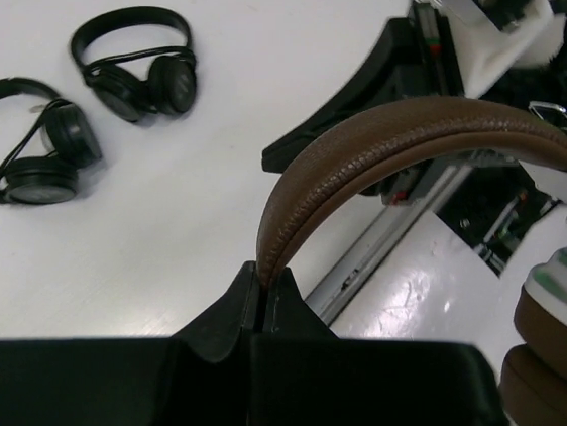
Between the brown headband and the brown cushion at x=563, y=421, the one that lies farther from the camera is the brown cushion.
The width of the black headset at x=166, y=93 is 129 mm.
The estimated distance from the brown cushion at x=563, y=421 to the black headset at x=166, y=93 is 453 mm.
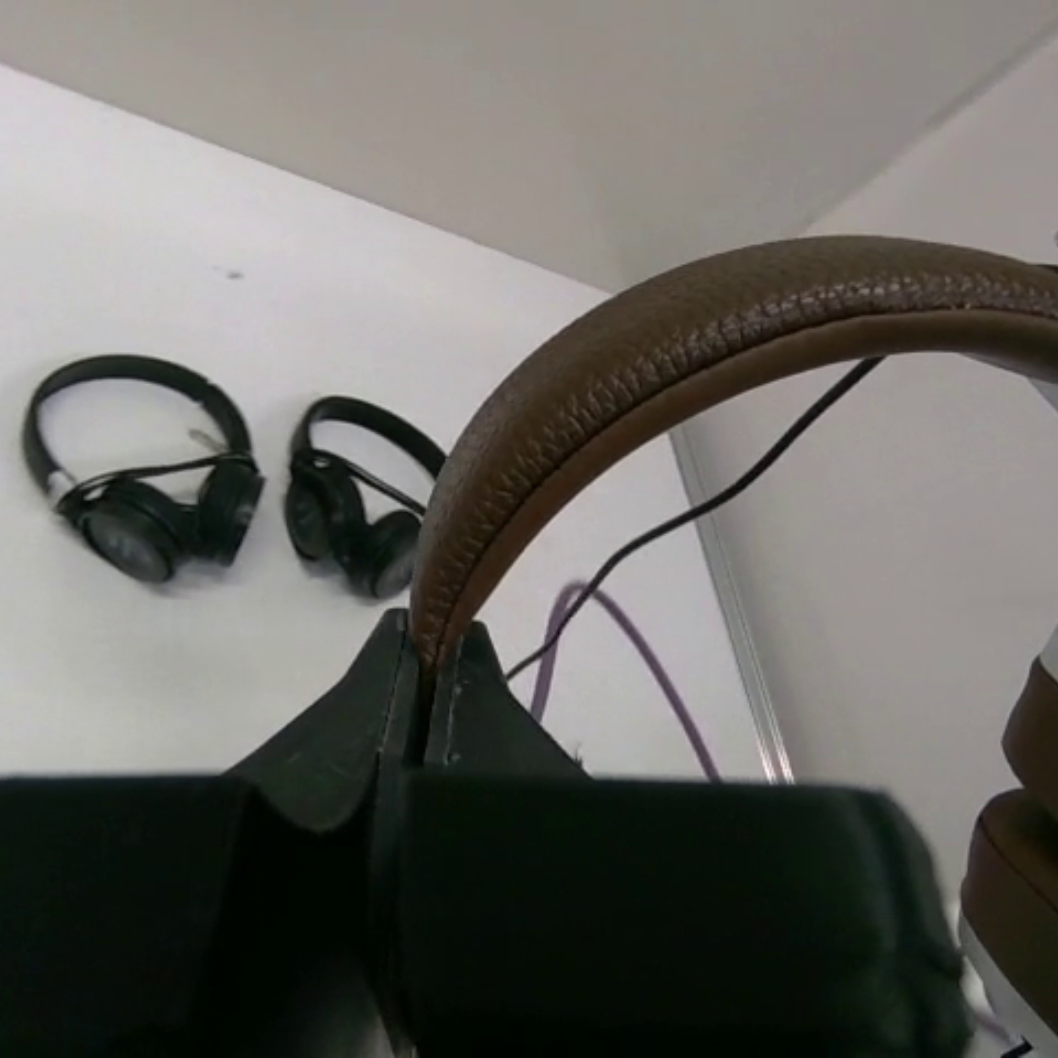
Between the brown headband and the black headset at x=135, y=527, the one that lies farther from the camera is the black headset.
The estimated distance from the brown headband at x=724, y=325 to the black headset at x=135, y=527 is 467 mm.
